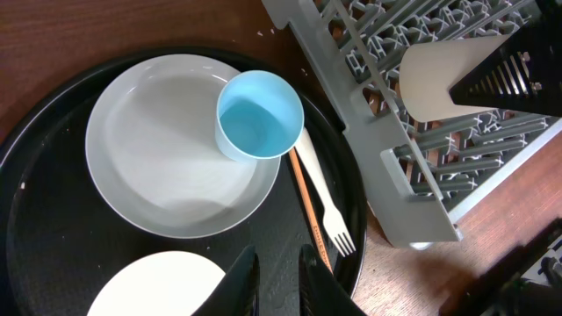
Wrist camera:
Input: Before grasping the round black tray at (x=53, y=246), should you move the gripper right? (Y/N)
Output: N
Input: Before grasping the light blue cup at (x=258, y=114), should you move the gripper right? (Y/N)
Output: N
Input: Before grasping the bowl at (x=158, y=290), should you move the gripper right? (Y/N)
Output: N
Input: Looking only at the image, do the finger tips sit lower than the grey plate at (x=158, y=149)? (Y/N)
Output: Y
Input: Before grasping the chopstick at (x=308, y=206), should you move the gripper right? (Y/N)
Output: Y
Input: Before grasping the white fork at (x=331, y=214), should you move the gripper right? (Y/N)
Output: Y
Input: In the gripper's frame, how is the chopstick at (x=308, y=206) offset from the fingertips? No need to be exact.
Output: 3 cm right; 12 cm down; 20 cm forward
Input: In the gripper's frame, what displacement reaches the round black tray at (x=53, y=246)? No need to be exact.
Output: 20 cm left; 11 cm down; 12 cm forward
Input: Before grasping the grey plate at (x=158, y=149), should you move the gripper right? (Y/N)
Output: N
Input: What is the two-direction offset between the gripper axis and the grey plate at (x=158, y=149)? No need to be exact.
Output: 13 cm left; 5 cm down
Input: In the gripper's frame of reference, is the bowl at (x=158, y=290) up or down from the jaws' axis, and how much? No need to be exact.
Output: 14 cm down
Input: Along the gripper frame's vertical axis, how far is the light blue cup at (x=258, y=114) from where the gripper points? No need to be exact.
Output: 2 cm down
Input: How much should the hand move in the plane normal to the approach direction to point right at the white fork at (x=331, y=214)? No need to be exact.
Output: 6 cm right; 13 cm down
